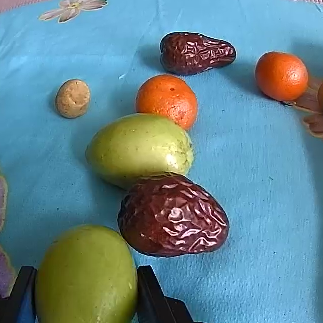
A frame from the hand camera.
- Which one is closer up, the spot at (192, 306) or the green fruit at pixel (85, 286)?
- The green fruit at pixel (85, 286).
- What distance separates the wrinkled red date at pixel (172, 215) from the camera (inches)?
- 4 inches.
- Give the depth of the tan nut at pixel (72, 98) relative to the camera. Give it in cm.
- 19 centimetres.
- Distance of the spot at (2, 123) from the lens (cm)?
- 20 centimetres.
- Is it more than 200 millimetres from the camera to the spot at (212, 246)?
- No.
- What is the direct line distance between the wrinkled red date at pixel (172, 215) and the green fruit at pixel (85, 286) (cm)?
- 4 centimetres.
